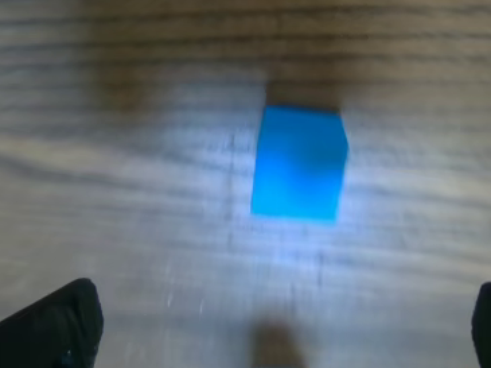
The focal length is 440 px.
Would the gripper still be short of the small blue cube at (x=301, y=159) after advancing 5 cm in the direction it points? no
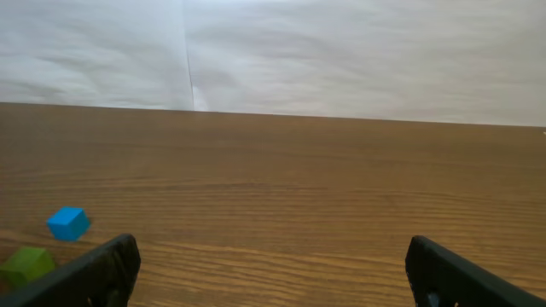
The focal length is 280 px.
Would the gripper still be short of the green cube at (x=29, y=263) after advancing 4.7 cm in the direction it points? yes
